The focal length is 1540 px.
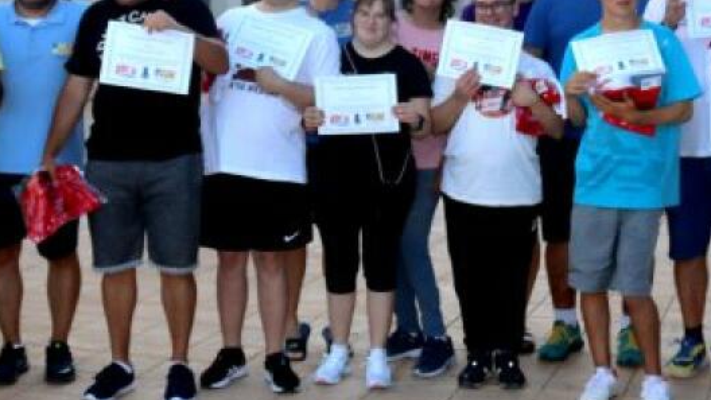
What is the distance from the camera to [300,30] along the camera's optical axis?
20.7ft

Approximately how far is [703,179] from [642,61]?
85 centimetres

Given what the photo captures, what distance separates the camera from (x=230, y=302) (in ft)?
21.3

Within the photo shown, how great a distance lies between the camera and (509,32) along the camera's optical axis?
6.11 m

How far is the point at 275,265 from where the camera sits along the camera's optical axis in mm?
6444

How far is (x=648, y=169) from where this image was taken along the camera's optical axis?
19.8 feet

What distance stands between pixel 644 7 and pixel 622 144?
1077 mm

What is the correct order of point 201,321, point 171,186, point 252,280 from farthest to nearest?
point 252,280 > point 201,321 > point 171,186

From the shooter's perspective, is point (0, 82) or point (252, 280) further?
point (252, 280)

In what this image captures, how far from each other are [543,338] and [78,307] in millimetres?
2468

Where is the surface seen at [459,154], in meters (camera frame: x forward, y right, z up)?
(6.45, 0.44, 0.19)

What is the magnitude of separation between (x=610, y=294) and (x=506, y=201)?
2239 millimetres

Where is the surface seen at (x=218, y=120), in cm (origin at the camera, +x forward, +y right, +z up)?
(641, -56, 33)

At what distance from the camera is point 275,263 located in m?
6.44

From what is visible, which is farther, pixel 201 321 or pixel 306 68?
pixel 201 321

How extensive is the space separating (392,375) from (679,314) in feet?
7.01

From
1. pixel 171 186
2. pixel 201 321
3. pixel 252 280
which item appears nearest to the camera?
pixel 171 186

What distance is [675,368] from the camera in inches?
265

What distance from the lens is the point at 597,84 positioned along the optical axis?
5974 millimetres

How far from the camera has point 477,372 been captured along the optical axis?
657 cm

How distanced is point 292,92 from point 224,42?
38 centimetres

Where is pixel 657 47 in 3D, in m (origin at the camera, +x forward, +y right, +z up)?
(5.96, 1.18, 0.59)
